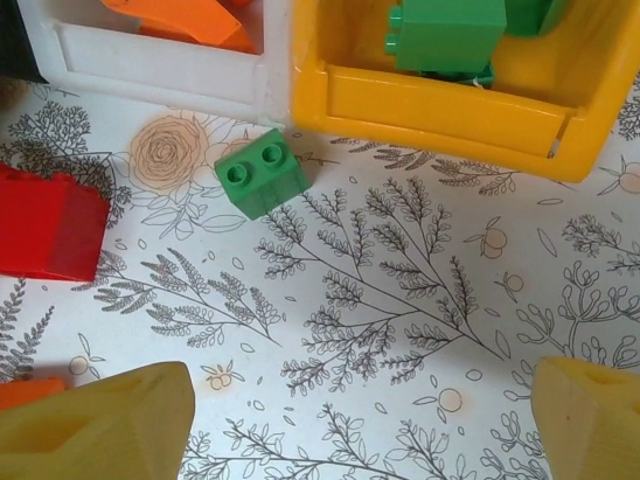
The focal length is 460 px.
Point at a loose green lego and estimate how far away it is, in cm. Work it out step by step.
Location: (262, 172)
Edges: (228, 196), (293, 155)
Size in pixels = √((293 - 228)² + (196 - 155)²) = 77 px
Physical size ≈ 3.1 cm
Distance = focal length × physical size / size in pixels = 460 × 3.1 / 77 = 18.5 cm
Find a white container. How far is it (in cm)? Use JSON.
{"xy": [155, 61], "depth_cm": 19.2}
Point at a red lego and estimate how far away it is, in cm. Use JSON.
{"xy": [43, 225], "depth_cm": 18.5}
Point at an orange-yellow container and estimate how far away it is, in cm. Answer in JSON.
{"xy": [447, 103], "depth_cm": 17.4}
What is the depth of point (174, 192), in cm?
21.8
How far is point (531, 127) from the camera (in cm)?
17.1
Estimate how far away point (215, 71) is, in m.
0.188
